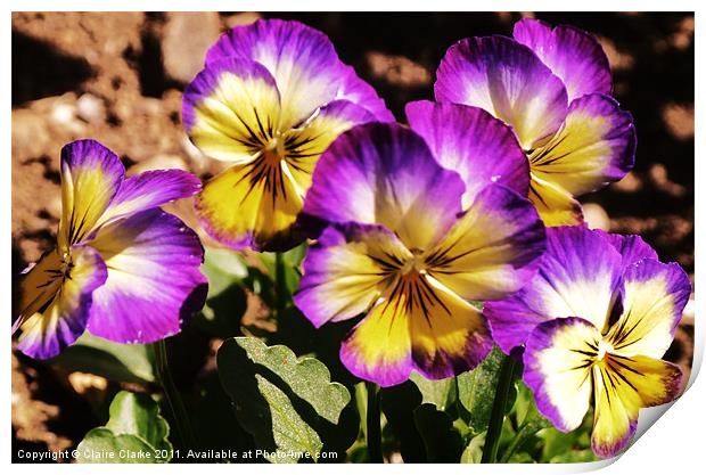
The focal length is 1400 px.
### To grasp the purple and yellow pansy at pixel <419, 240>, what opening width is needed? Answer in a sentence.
Width-wise, the purple and yellow pansy at pixel <419, 240> comes in at 4.4 centimeters.

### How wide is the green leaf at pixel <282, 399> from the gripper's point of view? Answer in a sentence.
The real width of the green leaf at pixel <282, 399> is roughly 2.1 centimeters.

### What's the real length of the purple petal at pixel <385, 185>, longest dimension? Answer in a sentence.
In the real world, the longest dimension of the purple petal at pixel <385, 185> is about 2.7 centimeters.

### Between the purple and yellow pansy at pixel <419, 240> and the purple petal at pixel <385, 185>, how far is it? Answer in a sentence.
A string stretched from the purple petal at pixel <385, 185> to the purple and yellow pansy at pixel <419, 240> would measure 1.4 centimeters.

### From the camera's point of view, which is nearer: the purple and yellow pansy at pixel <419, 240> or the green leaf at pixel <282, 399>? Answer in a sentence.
Of the purple and yellow pansy at pixel <419, 240> and the green leaf at pixel <282, 399>, nearest the camera position is the purple and yellow pansy.

